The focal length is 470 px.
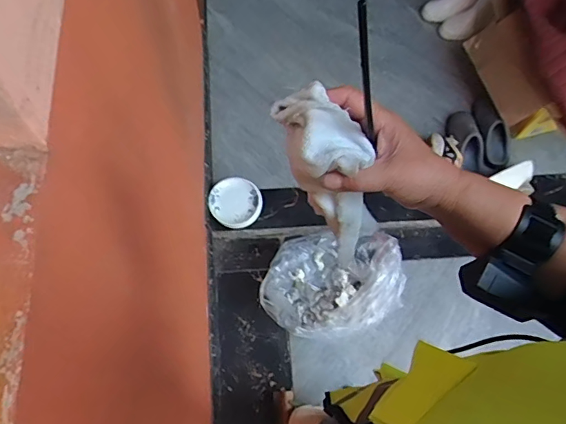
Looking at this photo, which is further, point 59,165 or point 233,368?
point 233,368

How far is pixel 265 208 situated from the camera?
155.4 centimetres

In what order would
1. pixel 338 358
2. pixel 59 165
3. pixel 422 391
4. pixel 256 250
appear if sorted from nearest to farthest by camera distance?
pixel 422 391 → pixel 59 165 → pixel 338 358 → pixel 256 250

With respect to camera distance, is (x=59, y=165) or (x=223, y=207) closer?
(x=59, y=165)

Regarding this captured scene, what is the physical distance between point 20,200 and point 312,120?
0.219m

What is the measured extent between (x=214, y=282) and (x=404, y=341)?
0.623 metres

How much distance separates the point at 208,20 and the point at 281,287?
112.2 centimetres

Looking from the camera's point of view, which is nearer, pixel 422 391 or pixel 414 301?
pixel 422 391

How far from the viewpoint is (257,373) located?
1427 millimetres

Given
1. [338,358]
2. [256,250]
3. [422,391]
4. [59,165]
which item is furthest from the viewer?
[256,250]

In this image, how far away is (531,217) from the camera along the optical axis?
37.2cm

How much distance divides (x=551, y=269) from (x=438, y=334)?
3.888ft

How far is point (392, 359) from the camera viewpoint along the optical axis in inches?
57.50

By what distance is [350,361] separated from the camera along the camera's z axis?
1421 mm

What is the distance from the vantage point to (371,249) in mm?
1418

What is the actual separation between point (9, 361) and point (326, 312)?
1201 millimetres

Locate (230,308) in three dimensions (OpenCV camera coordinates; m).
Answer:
(-0.167, 0.309, 1.493)

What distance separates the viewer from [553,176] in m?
1.564

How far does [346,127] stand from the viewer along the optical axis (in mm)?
358

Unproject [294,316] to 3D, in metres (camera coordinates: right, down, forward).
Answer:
(0.036, 0.322, 1.444)

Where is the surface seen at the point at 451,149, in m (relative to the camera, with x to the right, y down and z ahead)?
(0.553, -0.207, 1.531)

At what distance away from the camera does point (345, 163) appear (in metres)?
0.340

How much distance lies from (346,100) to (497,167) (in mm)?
1406
